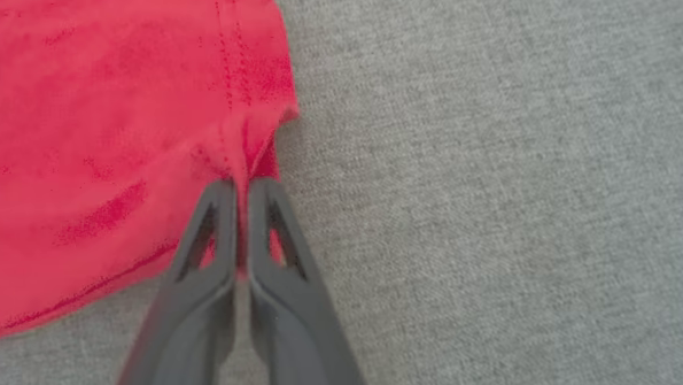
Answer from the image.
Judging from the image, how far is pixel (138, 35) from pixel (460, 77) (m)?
About 0.092 m.
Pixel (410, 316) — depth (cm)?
Its depth is about 14.3 cm.
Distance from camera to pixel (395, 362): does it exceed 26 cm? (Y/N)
N
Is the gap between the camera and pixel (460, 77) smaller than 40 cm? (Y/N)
Y
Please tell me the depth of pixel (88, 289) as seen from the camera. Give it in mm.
Close to 141 mm.
